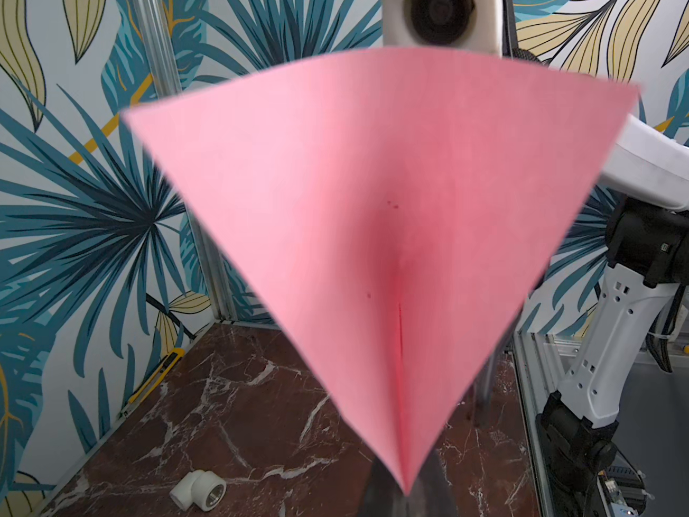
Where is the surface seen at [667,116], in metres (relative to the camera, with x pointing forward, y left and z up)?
(0.521, -0.562, 0.233)

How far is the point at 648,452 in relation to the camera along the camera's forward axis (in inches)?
20.60

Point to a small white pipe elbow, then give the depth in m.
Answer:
(199,490), 0.564 m

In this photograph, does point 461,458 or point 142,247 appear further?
point 142,247

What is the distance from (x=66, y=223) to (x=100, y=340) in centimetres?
20.0

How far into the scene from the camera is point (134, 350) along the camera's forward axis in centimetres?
78.6

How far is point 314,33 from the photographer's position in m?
0.640

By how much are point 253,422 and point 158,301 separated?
1.069ft

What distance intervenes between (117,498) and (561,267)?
2.821 feet

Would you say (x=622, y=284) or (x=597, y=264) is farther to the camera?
(x=597, y=264)

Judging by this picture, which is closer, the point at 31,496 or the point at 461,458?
the point at 461,458

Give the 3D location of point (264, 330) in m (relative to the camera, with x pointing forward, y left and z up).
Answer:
(0.909, 0.182, -0.160)

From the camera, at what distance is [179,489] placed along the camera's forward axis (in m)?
0.572

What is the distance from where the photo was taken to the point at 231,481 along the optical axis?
1.985 ft

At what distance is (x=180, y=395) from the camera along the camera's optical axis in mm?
765

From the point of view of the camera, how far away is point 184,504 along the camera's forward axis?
564 mm

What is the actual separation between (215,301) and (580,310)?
2.918 ft

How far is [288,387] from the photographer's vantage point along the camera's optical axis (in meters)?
0.748
